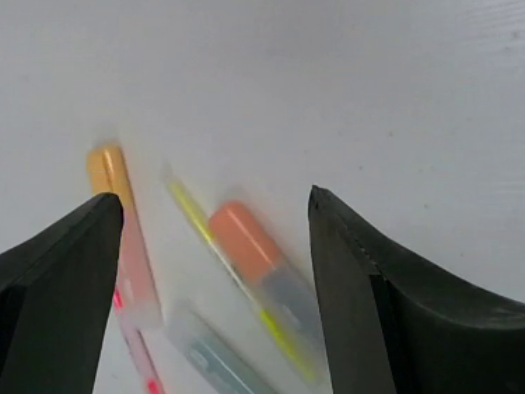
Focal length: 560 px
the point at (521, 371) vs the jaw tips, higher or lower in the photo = lower
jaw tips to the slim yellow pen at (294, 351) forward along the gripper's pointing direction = 2.2 centimetres
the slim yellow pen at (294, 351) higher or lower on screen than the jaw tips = lower
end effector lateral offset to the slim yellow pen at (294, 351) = right by 3.9 centimetres
